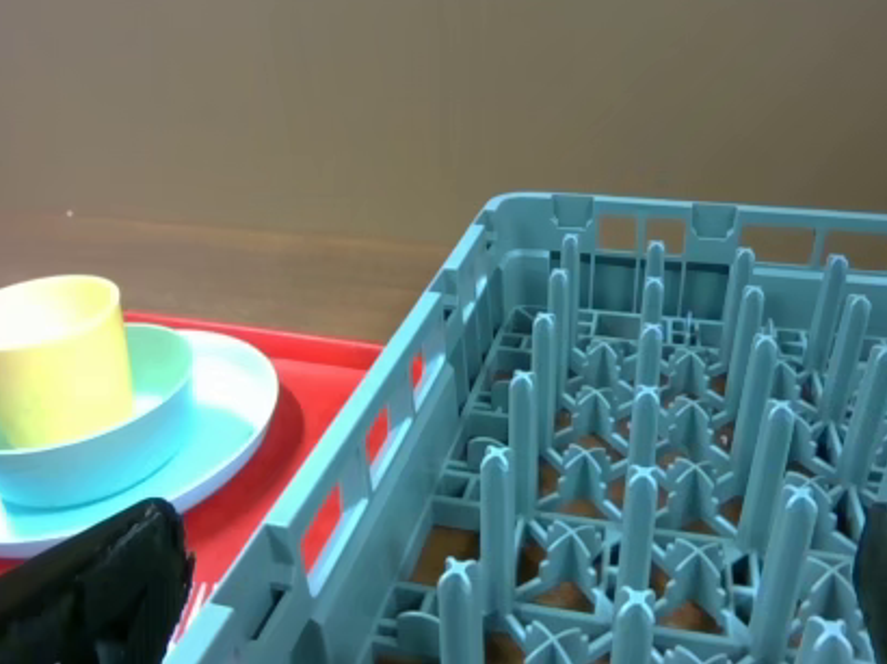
Operator: Tool tip moves 13 centimeters along its heading. Still short of the small light blue bowl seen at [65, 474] afterwards? Reply YES or NO.
Robot: YES
Operator: Identify whether the yellow cup is left or right of the gripper in the image.
Robot: Left
Operator: What's the z-distance of the yellow cup from the camera?
Robot: About 34.9 centimeters
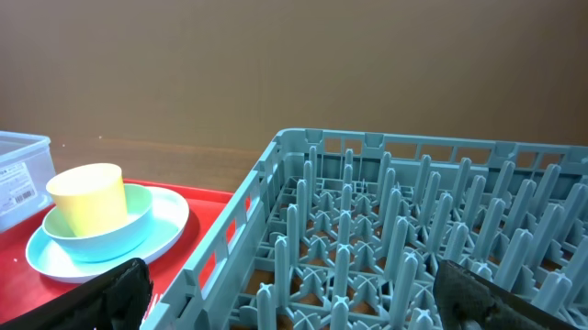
Operator: Tool tip moves 16 centimeters along its heading. Still short of the yellow cup afterwards? Reply YES or NO.
Robot: YES
Operator: Identify whether the red tray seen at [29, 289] is left or right of the gripper in the image.
Robot: Left
Operator: What's the z-distance of the red tray from the camera?
Robot: About 31.3 centimeters
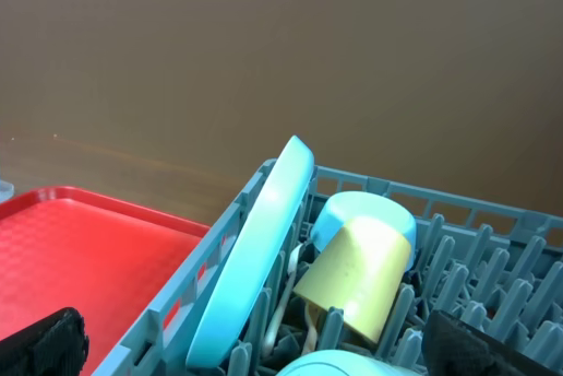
Operator: Tool tip moves 7 centimeters along its heading. Still short of the yellow cup afterwards? Reply YES or NO.
Robot: YES
Operator: Identify whether the yellow cup is left or right of the gripper in the image.
Robot: Right
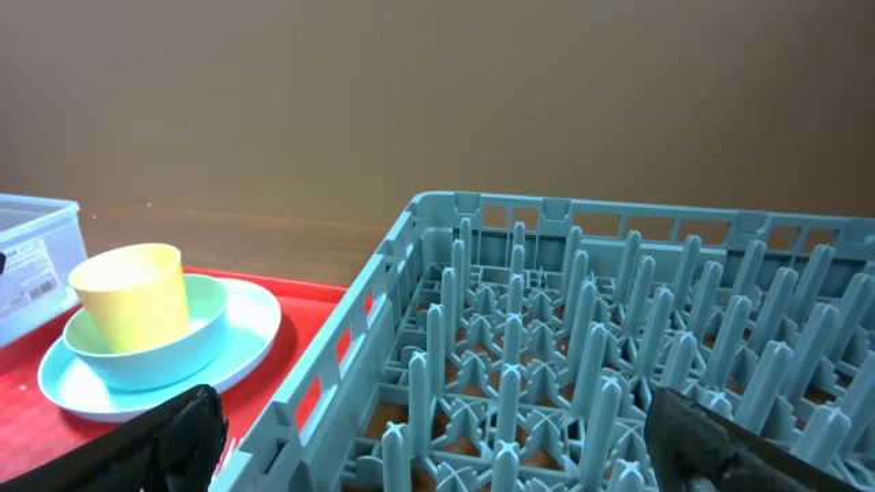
Operator: Tool tip moves 6.9 centimeters along its heading. Still short of the red tray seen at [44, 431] afterwards? Reply YES or NO.
Robot: YES
Operator: Identify whether the small light blue bowl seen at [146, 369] is left or right of the gripper in the image.
Robot: Left
